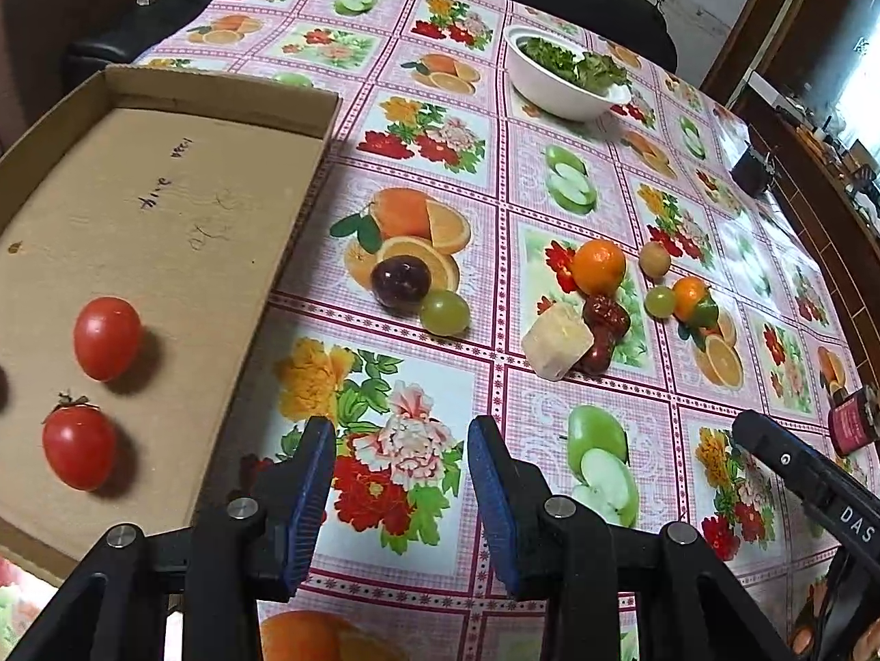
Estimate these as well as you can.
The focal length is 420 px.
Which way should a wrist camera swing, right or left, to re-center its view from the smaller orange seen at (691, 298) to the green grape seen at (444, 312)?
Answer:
left
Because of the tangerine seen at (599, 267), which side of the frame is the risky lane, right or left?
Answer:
right
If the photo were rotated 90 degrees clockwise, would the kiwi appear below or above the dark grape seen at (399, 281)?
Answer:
below
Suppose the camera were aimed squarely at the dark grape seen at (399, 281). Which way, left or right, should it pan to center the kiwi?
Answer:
right
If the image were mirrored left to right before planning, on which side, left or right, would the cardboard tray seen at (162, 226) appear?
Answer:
right
